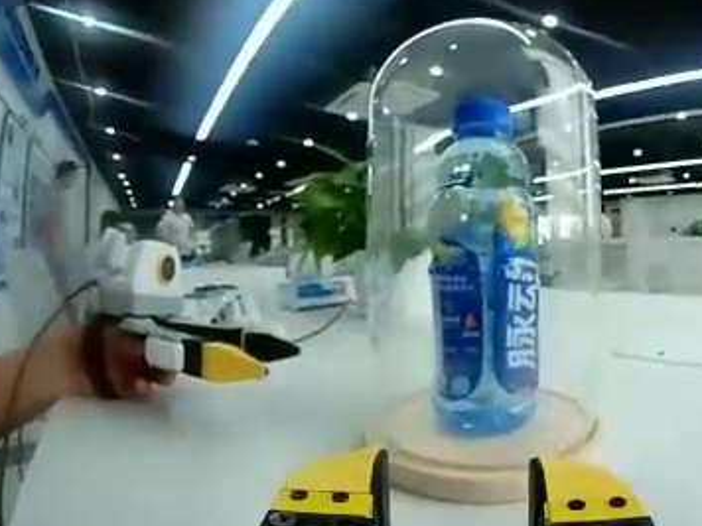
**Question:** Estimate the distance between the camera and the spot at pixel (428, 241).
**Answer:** 0.250 m

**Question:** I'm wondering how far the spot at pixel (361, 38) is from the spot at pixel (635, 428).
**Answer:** 3.706 m

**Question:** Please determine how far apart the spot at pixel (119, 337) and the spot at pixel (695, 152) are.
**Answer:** 5.724 m

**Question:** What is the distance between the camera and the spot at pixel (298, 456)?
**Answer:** 0.259 m

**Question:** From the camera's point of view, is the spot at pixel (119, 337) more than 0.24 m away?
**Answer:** yes

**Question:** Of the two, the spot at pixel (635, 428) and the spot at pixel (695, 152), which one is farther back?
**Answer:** the spot at pixel (695, 152)

